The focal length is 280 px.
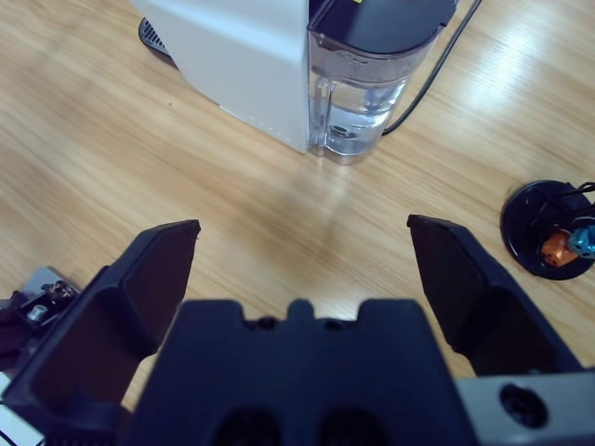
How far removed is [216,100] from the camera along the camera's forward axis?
33.3 cm

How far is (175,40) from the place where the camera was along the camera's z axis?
10.17 inches

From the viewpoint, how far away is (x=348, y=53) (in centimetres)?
16.5

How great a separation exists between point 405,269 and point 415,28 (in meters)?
0.219

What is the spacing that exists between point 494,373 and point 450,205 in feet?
0.887

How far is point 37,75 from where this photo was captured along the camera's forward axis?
0.360 m

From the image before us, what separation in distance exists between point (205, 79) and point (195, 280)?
0.220 m

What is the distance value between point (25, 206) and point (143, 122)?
0.178 metres

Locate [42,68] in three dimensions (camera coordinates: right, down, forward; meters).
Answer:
(-0.360, -0.230, 0.362)

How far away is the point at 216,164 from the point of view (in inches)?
13.02

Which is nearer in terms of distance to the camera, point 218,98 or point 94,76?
point 218,98

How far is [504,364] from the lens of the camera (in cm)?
7.4

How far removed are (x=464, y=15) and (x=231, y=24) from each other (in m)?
0.331

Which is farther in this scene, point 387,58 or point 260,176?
point 260,176

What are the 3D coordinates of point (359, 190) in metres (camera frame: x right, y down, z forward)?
(0.064, -0.052, 0.320)

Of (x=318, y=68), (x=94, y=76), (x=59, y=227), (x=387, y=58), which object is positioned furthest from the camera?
(x=94, y=76)

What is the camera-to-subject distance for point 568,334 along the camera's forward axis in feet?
0.939

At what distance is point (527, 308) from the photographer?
6.9cm

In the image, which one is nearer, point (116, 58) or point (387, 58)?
point (387, 58)

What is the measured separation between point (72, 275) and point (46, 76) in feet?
0.914

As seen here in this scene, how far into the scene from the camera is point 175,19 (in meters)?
0.224

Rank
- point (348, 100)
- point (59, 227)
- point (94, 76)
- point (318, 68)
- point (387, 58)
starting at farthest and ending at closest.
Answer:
point (94, 76), point (59, 227), point (348, 100), point (318, 68), point (387, 58)

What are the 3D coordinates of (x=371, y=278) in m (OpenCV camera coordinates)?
(0.074, 0.047, 0.303)
